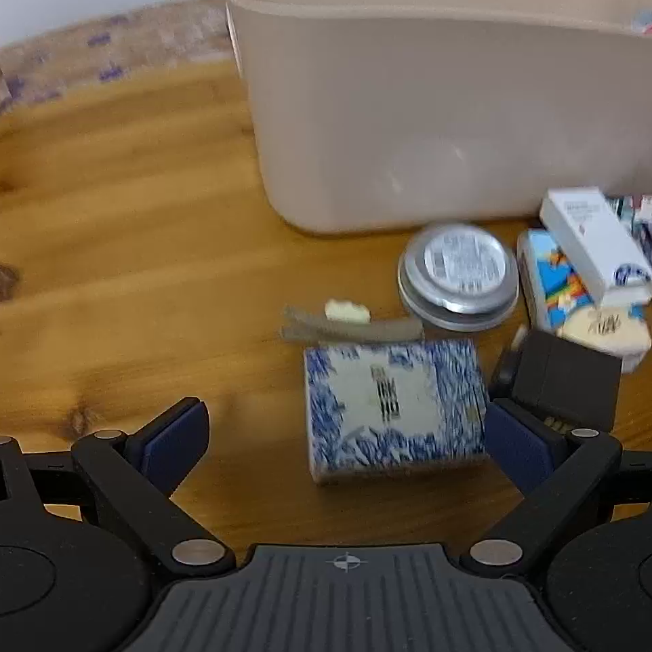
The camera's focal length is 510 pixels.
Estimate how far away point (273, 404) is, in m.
0.190
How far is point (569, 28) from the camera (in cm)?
15.3
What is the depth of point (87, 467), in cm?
8.0
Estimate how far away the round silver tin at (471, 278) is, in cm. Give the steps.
Real size ~ 5.2 cm
Endpoints: (397, 278), (518, 278)
Size in pixels = 518 - 397 = 121 px
Depth = focal length * real size / size in pixels = 510 * 5.2 / 121 = 21.9 cm
